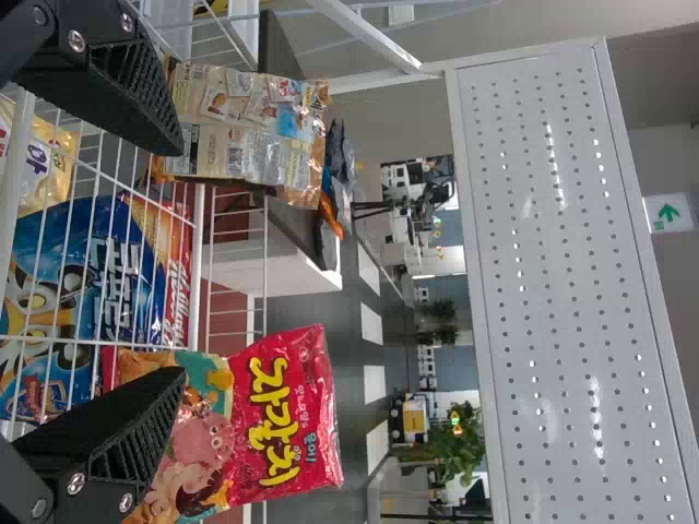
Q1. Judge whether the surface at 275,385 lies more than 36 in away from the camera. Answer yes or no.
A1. no

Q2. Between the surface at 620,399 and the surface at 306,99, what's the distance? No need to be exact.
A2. approx 19 in

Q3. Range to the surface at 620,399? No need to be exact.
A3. 17 in or so.

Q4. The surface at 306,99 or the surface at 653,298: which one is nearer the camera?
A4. The surface at 653,298 is nearer.

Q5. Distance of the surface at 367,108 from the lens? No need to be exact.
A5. It's roughly 84 in from the lens.

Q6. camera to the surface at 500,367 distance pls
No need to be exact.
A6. 18 in from the camera.

